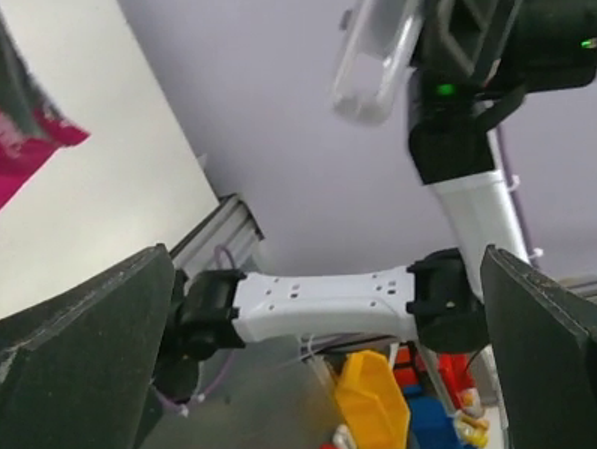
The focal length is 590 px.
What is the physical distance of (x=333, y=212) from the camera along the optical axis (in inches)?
36.76

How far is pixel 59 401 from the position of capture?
0.097m

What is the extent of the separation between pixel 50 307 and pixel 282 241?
0.882 m

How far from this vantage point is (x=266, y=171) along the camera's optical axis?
36.87 inches

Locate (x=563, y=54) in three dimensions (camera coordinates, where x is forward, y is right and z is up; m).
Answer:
(0.336, 0.160, 0.102)

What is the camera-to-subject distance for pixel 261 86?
866 mm

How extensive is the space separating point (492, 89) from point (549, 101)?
0.425 metres

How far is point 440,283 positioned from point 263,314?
0.613 ft

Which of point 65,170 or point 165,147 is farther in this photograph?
point 165,147

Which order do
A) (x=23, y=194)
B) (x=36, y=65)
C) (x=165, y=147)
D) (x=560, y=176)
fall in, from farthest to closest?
1. (x=165, y=147)
2. (x=560, y=176)
3. (x=36, y=65)
4. (x=23, y=194)

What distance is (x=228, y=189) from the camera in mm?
974

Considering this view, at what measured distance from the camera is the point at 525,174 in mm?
797

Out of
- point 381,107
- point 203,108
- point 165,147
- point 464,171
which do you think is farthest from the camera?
point 203,108

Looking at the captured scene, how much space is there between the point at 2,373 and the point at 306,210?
869 millimetres

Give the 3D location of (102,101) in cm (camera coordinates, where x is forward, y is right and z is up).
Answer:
(76.5, -24.9, 15.8)

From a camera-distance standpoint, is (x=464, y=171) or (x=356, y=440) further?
(x=356, y=440)

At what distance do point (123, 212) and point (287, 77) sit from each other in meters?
0.297

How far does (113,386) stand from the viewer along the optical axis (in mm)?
118

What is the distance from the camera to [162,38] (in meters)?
0.878

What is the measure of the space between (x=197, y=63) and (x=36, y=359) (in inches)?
33.09

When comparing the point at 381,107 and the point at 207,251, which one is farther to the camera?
the point at 207,251

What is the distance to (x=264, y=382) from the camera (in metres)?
0.917

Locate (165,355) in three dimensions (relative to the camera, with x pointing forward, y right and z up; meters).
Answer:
(0.708, -0.153, -0.150)
